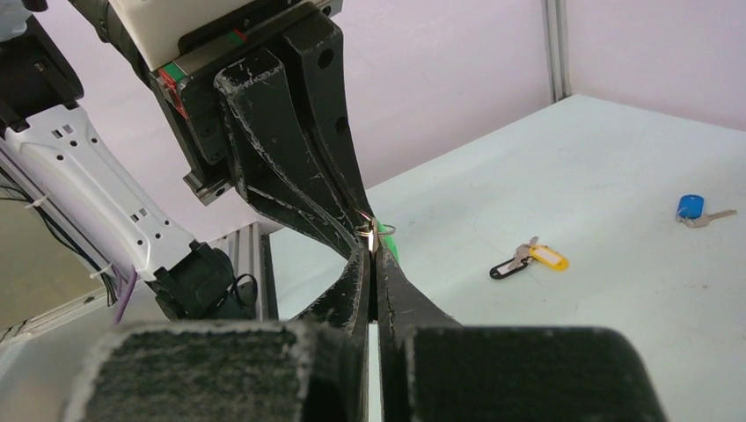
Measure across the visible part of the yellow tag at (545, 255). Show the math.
True size ≈ 4.7 cm
Edges: (530, 247), (566, 267)
Size in the image = √((566 − 530)² + (267 − 247)²) = 41 px
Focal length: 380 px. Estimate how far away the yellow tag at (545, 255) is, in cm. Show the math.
Distance from the camera = focal length × true size / size in the image = 380 × 4.7 / 41 = 43.6 cm
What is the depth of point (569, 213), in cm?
51.2
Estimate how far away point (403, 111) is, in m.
0.780
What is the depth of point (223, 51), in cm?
12.0
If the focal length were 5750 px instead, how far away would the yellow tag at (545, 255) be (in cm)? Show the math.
Distance from the camera = focal length × true size / size in the image = 5750 × 4.7 / 41 = 659.1 cm
